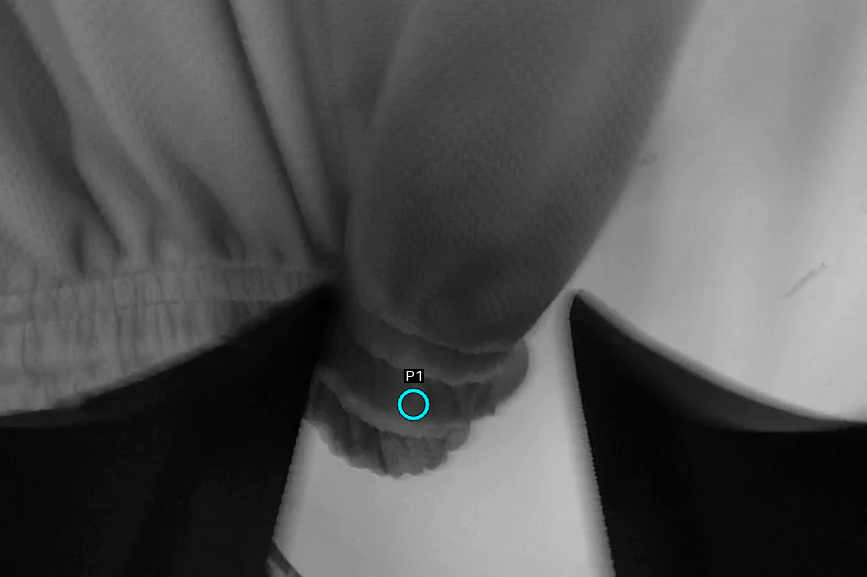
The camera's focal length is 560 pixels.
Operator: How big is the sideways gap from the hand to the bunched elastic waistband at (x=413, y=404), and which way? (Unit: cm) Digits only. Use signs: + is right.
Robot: -0.8
